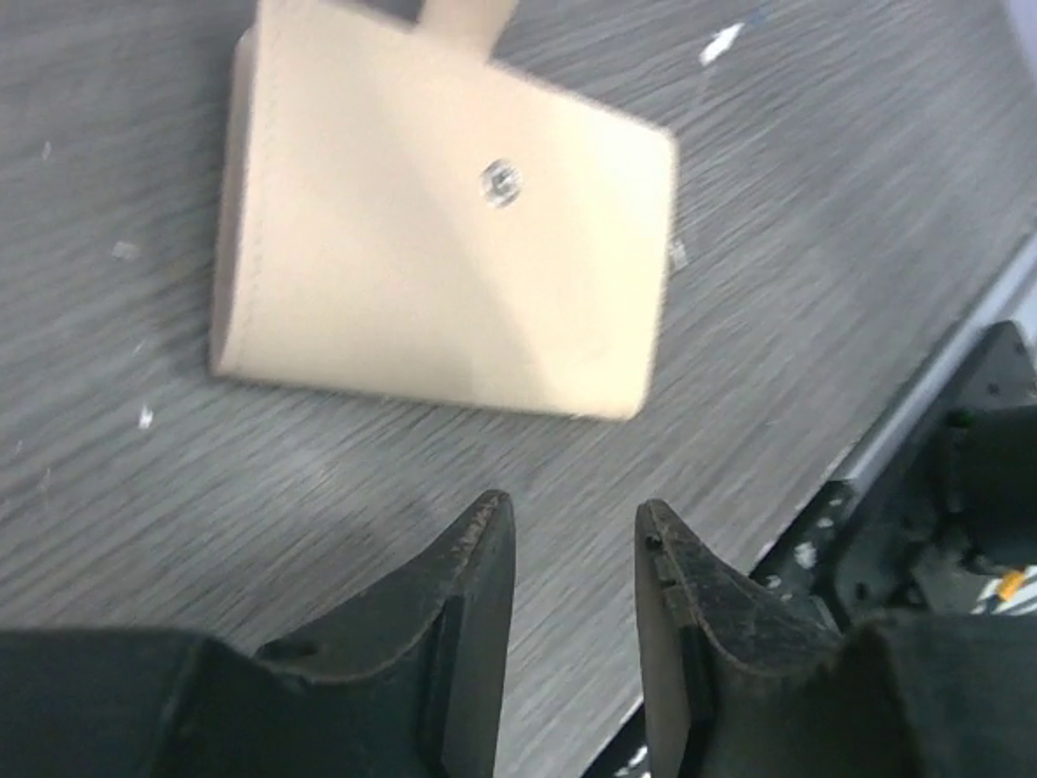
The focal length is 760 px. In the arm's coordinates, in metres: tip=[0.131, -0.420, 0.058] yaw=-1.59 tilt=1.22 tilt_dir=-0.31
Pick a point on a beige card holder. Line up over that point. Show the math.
Beige card holder: pixel (446, 217)
Going straight down, the gripper lands at: (465, 533)
Error right in the image ~ -0.024 m
Error up in the image ~ 0.063 m
Image right, in the arm's axes = (cos(yaw), sin(yaw)) = (cos(-1.59), sin(-1.59)) = (-0.019, -1.000)
Image up, in the arm's axes = (-sin(yaw), cos(yaw)) = (1.000, -0.019)
Move = error right * image right + error up * image up = -0.024 * (-0.019, -1.000) + 0.063 * (1.000, -0.019) = (0.063, 0.023) m
Goal = tip + move = (0.131, -0.420) + (0.063, 0.023) = (0.194, -0.397) m
Distance to move = sqrt(0.063**2 + 0.023**2) = 0.067 m
Lined up before the move (within 0.02 m)? 0.067 >= 0.02, so no
